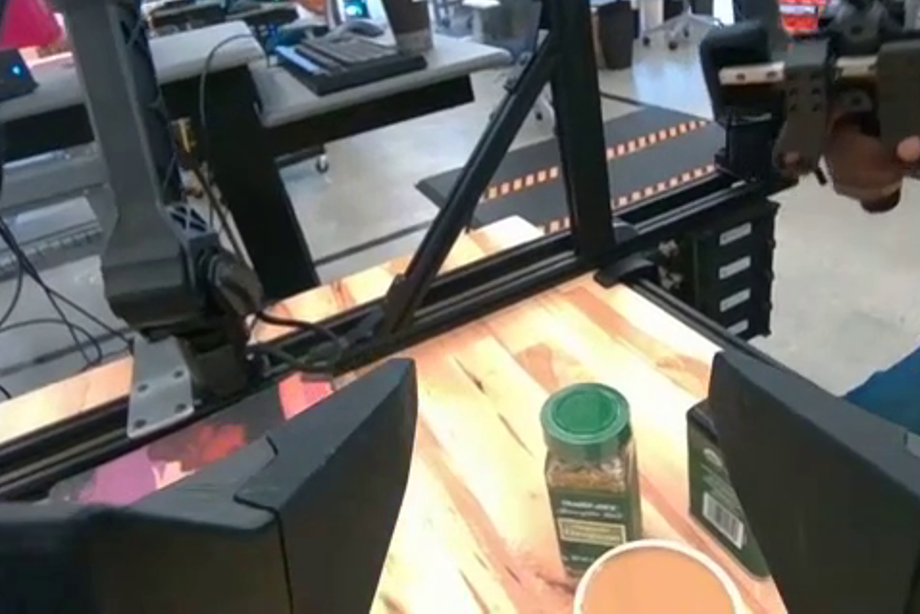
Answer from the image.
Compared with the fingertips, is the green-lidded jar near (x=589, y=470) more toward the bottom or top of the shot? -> bottom
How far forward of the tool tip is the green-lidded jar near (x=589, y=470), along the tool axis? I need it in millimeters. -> 156
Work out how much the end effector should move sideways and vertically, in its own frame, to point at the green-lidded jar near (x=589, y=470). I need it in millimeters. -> right 26 and down 138
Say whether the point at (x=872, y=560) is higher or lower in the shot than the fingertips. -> lower
